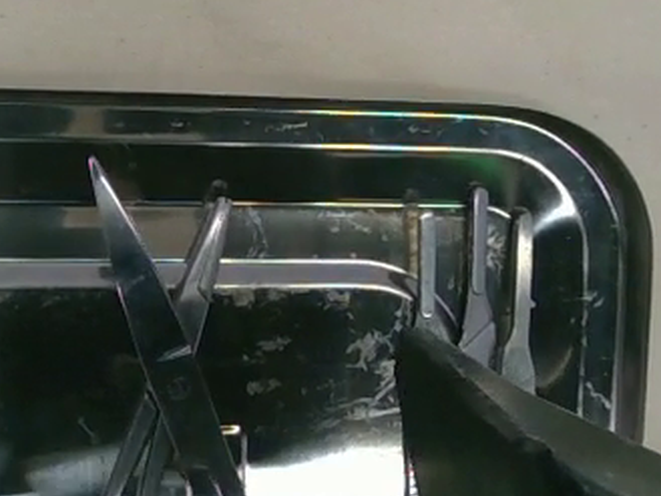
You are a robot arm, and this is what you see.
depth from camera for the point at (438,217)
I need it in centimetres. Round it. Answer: 18
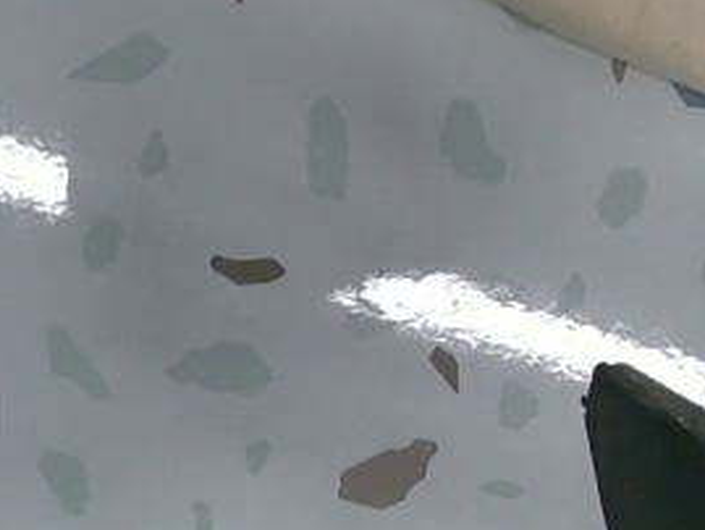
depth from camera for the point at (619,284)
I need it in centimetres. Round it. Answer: 20
